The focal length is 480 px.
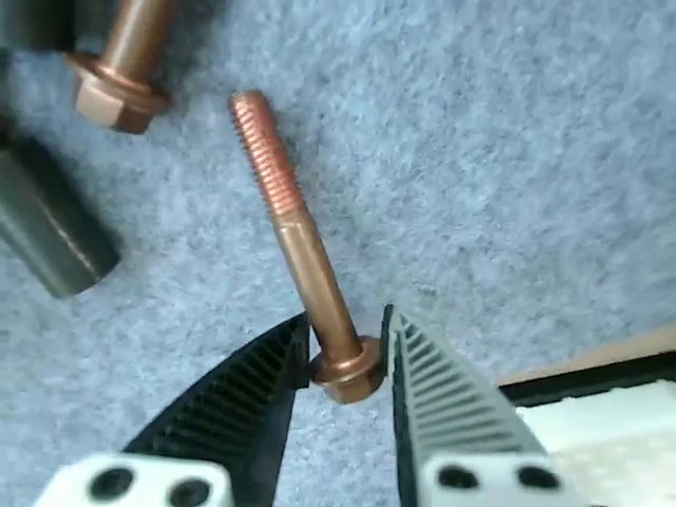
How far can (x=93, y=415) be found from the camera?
0.148m

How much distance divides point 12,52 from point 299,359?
91 millimetres

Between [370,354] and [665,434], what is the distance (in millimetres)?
94

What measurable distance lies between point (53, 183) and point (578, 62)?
118mm

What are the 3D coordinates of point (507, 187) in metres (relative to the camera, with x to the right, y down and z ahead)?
(0.042, -0.016, 0.118)

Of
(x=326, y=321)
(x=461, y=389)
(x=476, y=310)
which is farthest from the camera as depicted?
(x=476, y=310)

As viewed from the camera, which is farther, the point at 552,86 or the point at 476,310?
the point at 476,310

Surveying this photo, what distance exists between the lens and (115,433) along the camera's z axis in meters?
0.153

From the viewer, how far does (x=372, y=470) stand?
166 millimetres

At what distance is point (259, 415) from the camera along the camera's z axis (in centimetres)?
9.2

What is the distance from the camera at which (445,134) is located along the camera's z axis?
0.111 metres

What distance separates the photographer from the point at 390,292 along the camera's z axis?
5.17 inches

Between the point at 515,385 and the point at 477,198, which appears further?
the point at 515,385

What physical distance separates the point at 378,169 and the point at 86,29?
0.225ft

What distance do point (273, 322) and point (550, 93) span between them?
0.298 feet

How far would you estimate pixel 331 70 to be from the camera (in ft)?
0.339

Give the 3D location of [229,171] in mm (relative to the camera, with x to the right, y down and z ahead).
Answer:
(-26, -19, 113)

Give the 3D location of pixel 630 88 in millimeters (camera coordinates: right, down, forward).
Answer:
(66, -37, 108)

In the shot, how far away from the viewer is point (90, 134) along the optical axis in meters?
0.108

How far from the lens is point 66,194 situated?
4.22 inches

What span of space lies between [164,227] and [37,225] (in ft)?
0.088

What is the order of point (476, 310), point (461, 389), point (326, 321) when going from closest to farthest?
point (461, 389) < point (326, 321) < point (476, 310)

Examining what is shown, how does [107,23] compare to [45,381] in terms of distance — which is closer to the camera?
[107,23]
